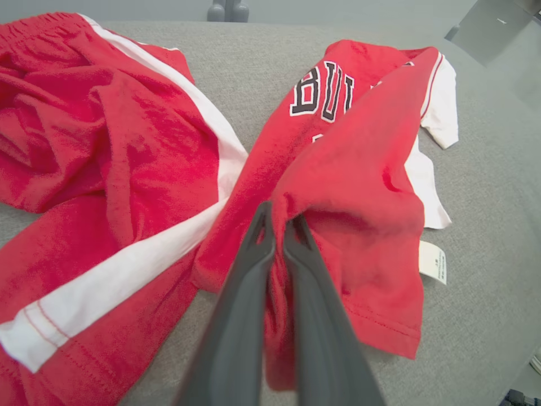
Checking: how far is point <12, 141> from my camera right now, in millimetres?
132 mm

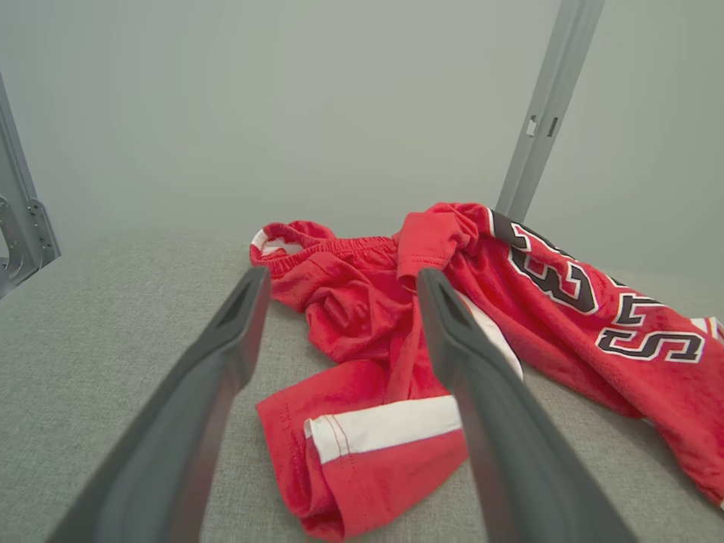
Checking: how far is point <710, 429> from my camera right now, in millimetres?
243 mm

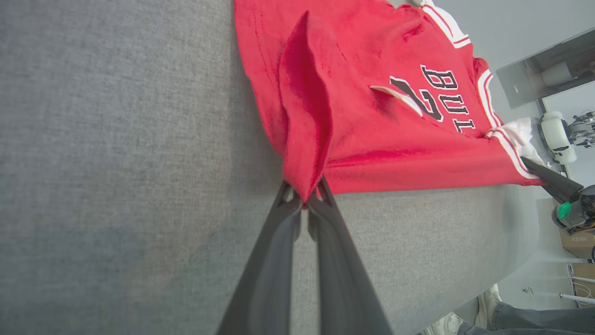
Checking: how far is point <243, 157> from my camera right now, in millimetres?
128 mm

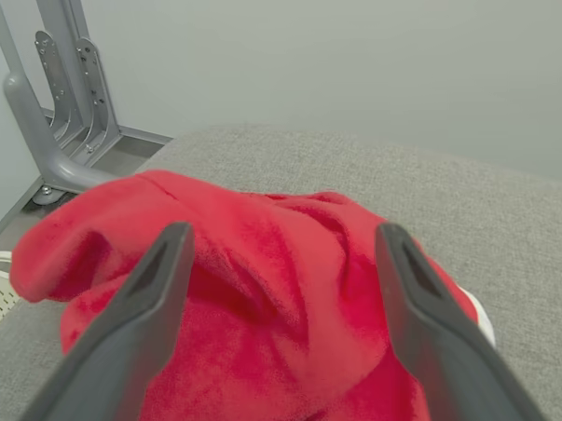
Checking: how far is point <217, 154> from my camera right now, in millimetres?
348 mm

